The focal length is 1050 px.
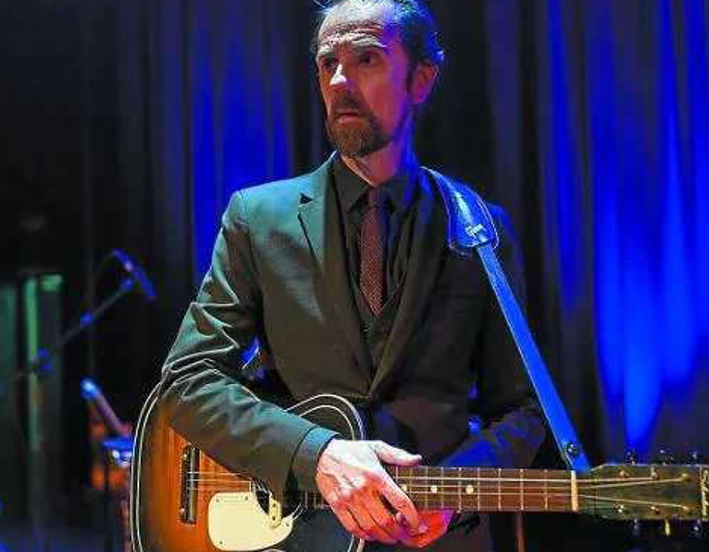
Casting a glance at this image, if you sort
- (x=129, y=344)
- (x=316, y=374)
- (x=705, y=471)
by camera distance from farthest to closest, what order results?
(x=129, y=344) → (x=316, y=374) → (x=705, y=471)

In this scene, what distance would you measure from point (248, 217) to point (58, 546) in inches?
166

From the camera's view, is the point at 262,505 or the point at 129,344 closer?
the point at 262,505

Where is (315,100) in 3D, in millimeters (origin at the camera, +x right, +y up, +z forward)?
(-199, 887, 5333)

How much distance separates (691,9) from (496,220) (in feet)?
9.71

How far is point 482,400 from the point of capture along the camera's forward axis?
225cm

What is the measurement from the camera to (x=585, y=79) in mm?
4874

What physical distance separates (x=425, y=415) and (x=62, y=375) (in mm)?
4231

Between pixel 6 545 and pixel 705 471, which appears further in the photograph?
pixel 6 545

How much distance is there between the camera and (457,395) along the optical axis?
214 centimetres

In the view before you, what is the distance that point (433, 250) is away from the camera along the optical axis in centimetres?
217

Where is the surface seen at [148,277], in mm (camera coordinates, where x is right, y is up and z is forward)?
(-1097, -8, 5591)

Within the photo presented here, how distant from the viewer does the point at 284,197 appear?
2.28m

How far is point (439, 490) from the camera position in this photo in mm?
1899

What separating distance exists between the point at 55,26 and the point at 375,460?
4.73 m

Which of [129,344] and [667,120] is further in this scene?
[129,344]

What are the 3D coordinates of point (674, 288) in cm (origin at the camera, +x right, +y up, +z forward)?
(143, -5, 477)

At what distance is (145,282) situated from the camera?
5044mm

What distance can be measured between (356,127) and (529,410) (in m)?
0.68

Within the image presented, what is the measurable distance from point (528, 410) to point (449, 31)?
3227 millimetres

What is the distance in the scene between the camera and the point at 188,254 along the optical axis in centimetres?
551

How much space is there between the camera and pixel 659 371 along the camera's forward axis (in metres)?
4.78

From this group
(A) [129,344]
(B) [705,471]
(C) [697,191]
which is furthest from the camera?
(A) [129,344]
